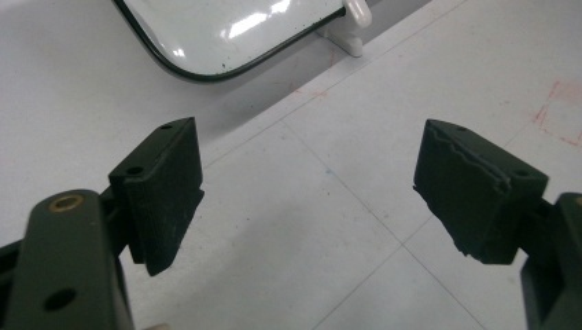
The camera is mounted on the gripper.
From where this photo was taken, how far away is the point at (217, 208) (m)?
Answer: 0.148 m.
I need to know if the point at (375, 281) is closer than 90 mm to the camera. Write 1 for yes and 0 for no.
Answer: 0
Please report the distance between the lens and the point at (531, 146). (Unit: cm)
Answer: 16.5 cm.
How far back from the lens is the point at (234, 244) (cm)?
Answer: 14.0 cm.
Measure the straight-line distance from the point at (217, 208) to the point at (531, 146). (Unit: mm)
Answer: 175 mm.
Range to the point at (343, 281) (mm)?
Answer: 132 mm.
